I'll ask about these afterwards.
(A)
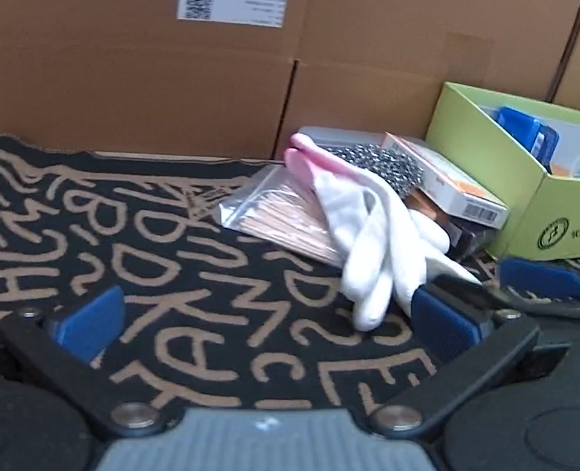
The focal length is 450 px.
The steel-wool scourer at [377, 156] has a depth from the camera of 13.0in.
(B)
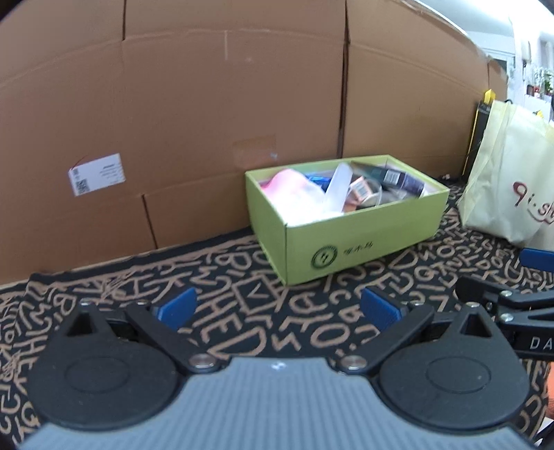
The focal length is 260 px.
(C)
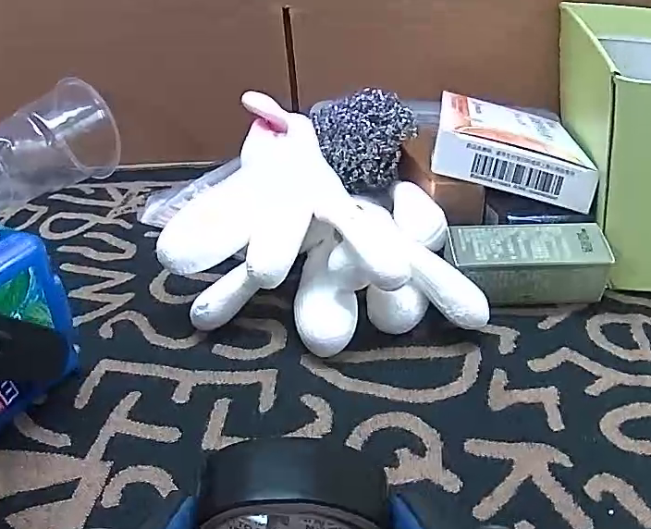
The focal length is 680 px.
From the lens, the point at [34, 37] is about 15.9in away.
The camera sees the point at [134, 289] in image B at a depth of 11.6in.
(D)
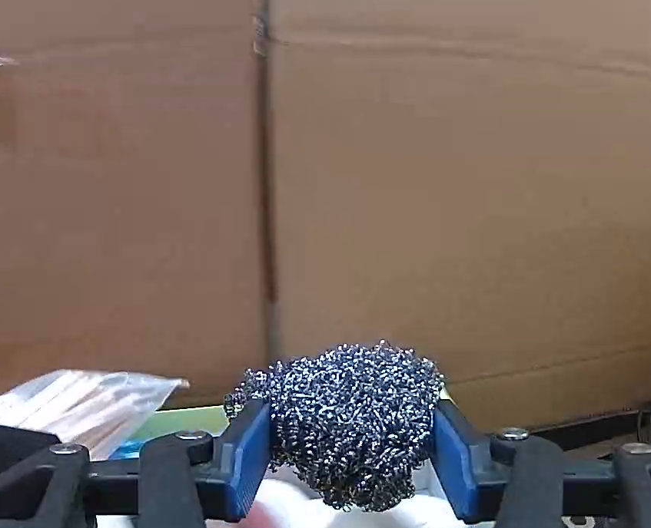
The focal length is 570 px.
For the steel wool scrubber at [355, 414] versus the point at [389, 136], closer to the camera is the steel wool scrubber at [355, 414].
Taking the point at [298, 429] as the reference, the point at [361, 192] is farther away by 8.5in.
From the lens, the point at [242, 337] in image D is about 13.8in away.
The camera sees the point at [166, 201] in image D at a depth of 12.6in.
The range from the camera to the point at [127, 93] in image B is 10.1in.
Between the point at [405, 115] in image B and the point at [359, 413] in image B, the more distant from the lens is the point at [405, 115] in image B.
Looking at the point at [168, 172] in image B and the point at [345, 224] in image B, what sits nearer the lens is the point at [345, 224] in image B.
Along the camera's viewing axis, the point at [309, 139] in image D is 12.9in out.
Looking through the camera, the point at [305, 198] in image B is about 13.6in away.
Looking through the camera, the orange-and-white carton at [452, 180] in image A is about 12.6in away.
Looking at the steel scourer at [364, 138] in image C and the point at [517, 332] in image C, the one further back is the steel scourer at [364, 138] in image C.
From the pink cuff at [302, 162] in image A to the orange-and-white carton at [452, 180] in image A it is 4.5in.
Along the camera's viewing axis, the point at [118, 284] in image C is 11.5in out.
